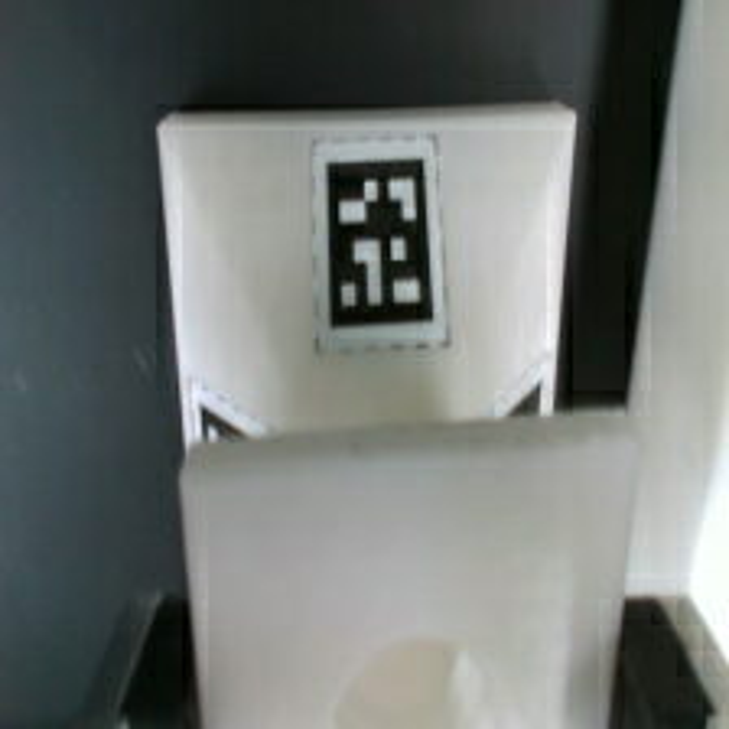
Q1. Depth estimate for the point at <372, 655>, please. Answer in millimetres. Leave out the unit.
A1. 84

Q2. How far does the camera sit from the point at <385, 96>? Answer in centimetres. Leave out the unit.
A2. 11.4

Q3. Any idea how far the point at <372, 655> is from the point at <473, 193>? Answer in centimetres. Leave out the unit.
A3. 6.0

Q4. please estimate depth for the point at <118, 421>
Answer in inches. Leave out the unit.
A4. 4.9

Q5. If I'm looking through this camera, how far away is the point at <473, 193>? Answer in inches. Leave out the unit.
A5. 4.4

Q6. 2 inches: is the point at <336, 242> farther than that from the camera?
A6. yep

